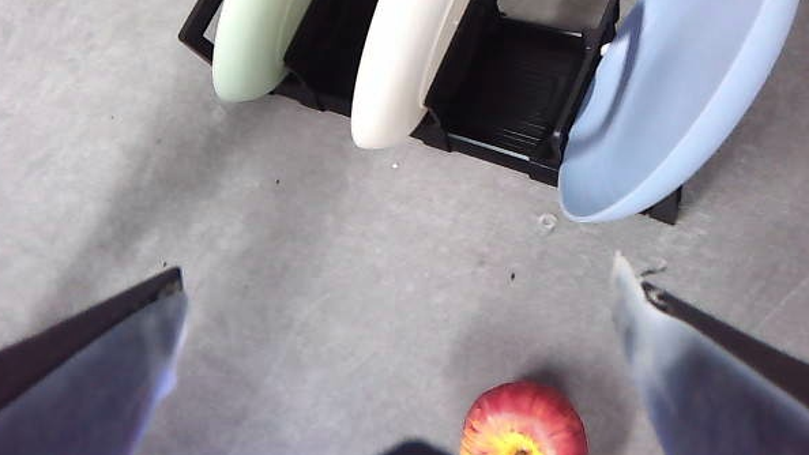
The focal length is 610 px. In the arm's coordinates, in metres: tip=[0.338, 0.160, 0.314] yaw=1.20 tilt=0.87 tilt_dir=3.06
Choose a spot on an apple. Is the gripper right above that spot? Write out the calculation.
Apple: at (523, 442)
Spot straight below the gripper: (539, 396)
Offset right in the picture ~ -0.011 m
Offset up in the picture ~ -0.022 m
Picture right, in the arm's axes = (cos(yaw), sin(yaw)) = (cos(1.20), sin(1.20)) = (0.362, 0.932)
Picture up, in the arm's axes = (-sin(yaw), cos(yaw)) = (-0.932, 0.362)
Move = offset right * picture right + offset up * picture up = -0.011 * (0.362, 0.932) + (-0.022) * (-0.932, 0.362) = (0.017, -0.018) m
New position = tip + move = (0.338, 0.160) + (0.017, -0.018) = (0.355, 0.142) m
Length of the move = sqrt(0.017**2 + (-0.018)**2) = 0.025 m
Lined up (within 0.02 m)? 0.025 >= 0.02, so no
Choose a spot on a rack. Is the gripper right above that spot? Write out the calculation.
Rack: at (512, 87)
Spot straight below the gripper: (539, 396)
Offset right in the picture ~ -0.004 m
Offset up in the picture ~ 0.223 m
Picture right, in the arm's axes = (cos(yaw), sin(yaw)) = (cos(1.20), sin(1.20)) = (0.362, 0.932)
Picture up, in the arm's axes = (-sin(yaw), cos(yaw)) = (-0.932, 0.362)
Move = offset right * picture right + offset up * picture up = -0.004 * (0.362, 0.932) + 0.223 * (-0.932, 0.362) = (-0.209, 0.077) m
New position = tip + move = (0.338, 0.160) + (-0.209, 0.077) = (0.129, 0.237) m
Length of the move = sqrt((-0.209)**2 + 0.077**2) = 0.223 m
Lined up (within 0.02 m)? 0.223 >= 0.02, so no
